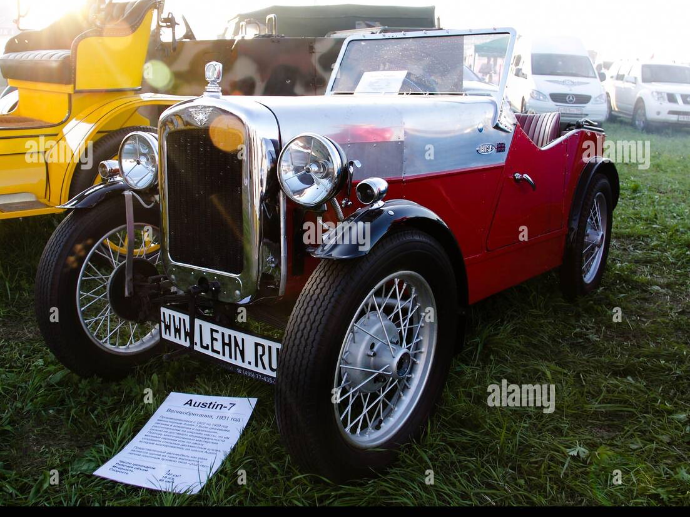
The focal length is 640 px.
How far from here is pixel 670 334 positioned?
372 centimetres

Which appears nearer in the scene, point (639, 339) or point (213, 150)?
point (213, 150)

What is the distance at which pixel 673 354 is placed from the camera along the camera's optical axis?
3.43 m

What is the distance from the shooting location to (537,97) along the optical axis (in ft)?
40.5

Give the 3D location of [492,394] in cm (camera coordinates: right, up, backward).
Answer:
(68, -63, -297)

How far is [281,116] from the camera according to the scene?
241cm

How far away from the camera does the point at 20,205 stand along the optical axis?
396cm

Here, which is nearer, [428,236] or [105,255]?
[428,236]

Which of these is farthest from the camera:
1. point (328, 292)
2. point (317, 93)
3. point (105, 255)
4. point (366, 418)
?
point (317, 93)

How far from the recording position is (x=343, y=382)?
7.66 ft

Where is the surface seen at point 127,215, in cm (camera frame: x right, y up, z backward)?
(-96, 19, -281)

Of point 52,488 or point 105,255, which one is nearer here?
point 52,488

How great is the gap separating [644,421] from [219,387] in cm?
191

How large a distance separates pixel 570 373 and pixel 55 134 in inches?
140

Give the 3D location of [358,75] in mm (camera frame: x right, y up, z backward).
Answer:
(75, 1052, -3679)

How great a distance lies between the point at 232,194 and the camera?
2.44 metres

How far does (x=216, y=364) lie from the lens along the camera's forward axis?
8.23 ft

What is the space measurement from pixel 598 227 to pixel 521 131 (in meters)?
1.41

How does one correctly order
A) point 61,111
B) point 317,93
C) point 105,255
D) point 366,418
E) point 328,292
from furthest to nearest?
1. point 317,93
2. point 61,111
3. point 105,255
4. point 366,418
5. point 328,292

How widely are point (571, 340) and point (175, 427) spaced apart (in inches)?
88.4

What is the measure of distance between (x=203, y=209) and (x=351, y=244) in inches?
27.6

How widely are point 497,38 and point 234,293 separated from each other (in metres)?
2.07

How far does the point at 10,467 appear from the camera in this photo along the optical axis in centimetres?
244
